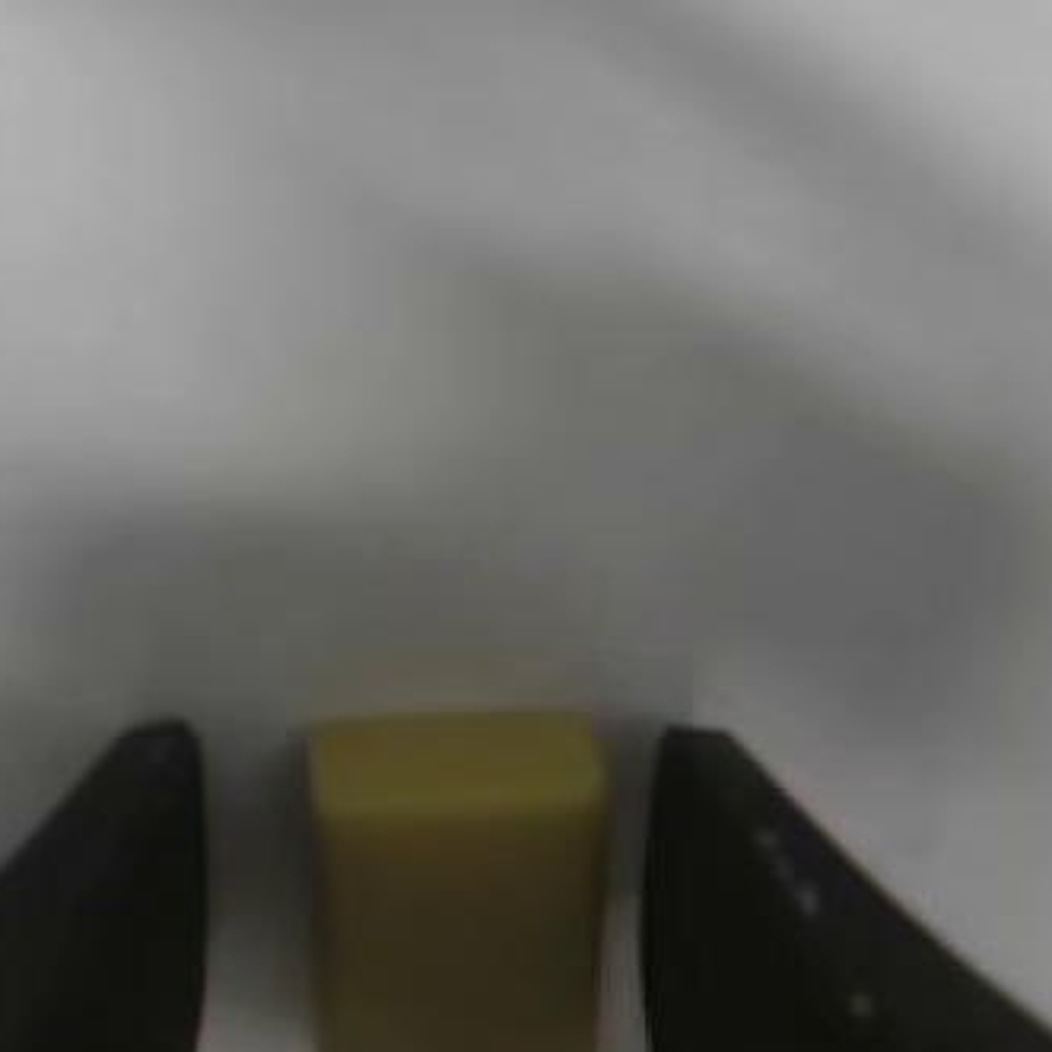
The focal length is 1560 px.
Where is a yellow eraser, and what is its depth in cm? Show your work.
Location: (462, 824)
Endpoints: (318, 946), (598, 938)
Apparent size = sqrt((598 - 318)^2 + (946 - 938)^2) = 280 px
True size: about 2.0 cm
Depth = focal length * true size / apparent size = 1560 * 2.0 / 280 = 11.1 cm
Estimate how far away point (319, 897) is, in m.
0.112
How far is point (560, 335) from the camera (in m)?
0.113
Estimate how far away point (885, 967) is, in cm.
8.4
